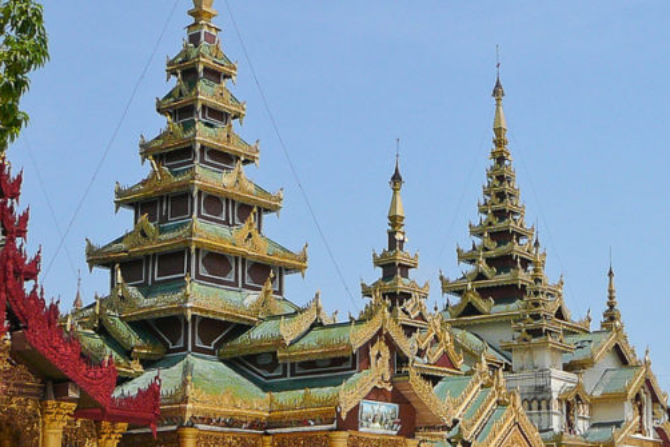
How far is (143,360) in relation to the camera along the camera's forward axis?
39.3m

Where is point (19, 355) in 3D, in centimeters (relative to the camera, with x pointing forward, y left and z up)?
(3016, 684, -290)

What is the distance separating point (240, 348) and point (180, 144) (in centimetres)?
717

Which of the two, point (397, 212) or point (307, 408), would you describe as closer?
point (307, 408)

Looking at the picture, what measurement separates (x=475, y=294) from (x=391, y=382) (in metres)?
25.6

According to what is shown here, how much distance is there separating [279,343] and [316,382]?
1.69 m

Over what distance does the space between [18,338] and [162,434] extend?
21.5 ft

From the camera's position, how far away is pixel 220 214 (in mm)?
42207

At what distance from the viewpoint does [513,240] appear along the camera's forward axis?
62219mm

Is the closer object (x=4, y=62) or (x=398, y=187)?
(x=4, y=62)

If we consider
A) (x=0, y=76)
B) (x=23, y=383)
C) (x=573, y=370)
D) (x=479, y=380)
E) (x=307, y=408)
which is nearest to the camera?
(x=0, y=76)

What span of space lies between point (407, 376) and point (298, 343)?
136 inches

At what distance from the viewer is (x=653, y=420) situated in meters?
55.4

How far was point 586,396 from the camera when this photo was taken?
5373cm

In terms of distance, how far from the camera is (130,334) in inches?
1544

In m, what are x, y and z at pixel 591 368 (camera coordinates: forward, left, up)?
(55.71, -10.73, -6.08)

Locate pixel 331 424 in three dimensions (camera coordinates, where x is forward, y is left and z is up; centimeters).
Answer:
(3540, 9, -528)

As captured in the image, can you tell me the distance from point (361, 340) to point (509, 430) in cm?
970

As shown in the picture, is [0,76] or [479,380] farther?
[479,380]

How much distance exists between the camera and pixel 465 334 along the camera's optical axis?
190 feet

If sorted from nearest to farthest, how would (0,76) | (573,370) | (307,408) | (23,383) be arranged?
1. (0,76)
2. (23,383)
3. (307,408)
4. (573,370)

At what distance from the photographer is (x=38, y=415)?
30.5 metres

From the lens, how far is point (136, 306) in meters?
40.0
